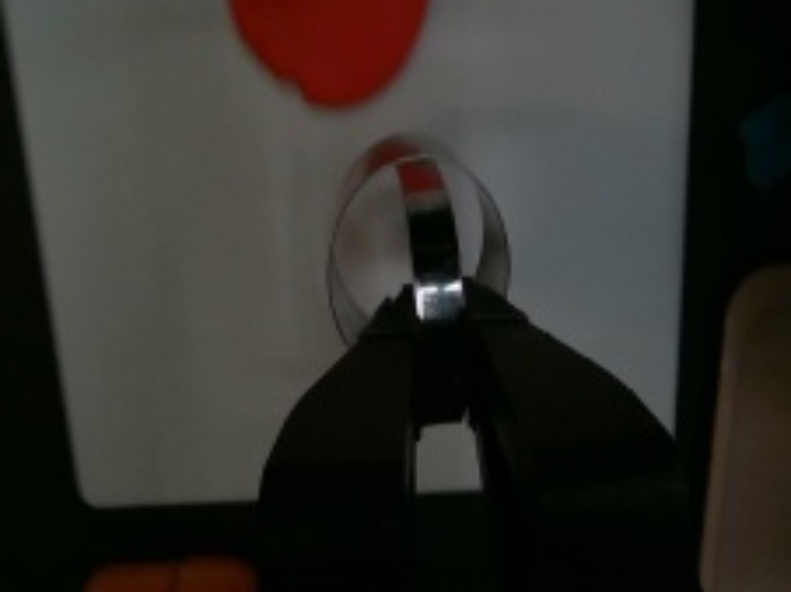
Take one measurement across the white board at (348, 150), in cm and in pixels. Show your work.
Real size ≈ 26.0 cm
Edge pixels: (26, 150), (687, 150)
Apparent size = 687 - 26 = 661 px
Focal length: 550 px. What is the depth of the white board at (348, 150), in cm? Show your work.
Distance from the camera = focal length × real size / apparent size = 550 × 26.0 / 661 = 21.6 cm
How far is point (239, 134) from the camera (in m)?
0.212
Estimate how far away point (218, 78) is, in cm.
20.9
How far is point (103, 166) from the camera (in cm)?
21.5
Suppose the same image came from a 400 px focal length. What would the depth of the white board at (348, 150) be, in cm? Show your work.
Distance from the camera = focal length × real size / apparent size = 400 × 26.0 / 661 = 15.7 cm
